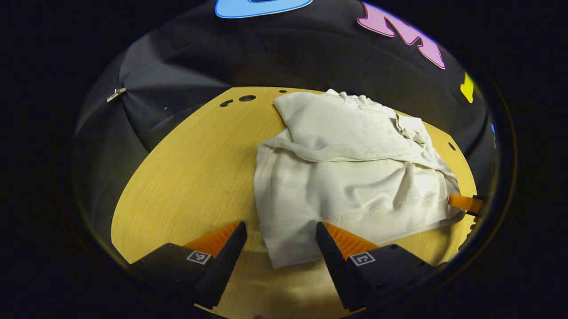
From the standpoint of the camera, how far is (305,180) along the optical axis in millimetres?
203

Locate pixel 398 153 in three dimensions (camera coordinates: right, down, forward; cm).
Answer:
(23.1, -2.0, 21.4)

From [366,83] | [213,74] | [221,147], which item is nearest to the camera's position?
[221,147]

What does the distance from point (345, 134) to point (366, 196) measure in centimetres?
13.3

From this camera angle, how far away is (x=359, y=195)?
17.8cm

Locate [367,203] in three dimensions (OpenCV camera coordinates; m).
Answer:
(0.118, 0.064, 0.167)

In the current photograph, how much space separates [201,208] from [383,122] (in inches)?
17.05

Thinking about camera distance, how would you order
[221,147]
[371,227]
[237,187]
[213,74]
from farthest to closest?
[213,74] → [221,147] → [237,187] → [371,227]

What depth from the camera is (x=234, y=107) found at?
0.357 m

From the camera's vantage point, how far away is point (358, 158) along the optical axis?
21.2 centimetres

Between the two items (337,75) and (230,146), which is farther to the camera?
(337,75)

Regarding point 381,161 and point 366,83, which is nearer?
point 381,161

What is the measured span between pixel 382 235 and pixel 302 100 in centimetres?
33.1

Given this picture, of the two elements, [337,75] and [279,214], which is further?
[337,75]

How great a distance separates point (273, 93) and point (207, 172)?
13.60 inches

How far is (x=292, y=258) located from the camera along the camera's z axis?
0.127 metres

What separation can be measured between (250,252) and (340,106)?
0.366 meters

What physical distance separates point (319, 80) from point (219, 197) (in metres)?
0.448

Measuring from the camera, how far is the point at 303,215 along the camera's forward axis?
0.547ft

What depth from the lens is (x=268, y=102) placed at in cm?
36.6

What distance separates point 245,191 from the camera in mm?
195

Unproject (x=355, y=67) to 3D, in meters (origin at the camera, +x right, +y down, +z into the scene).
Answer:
(0.209, -0.313, 0.277)

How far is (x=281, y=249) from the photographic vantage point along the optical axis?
0.446ft
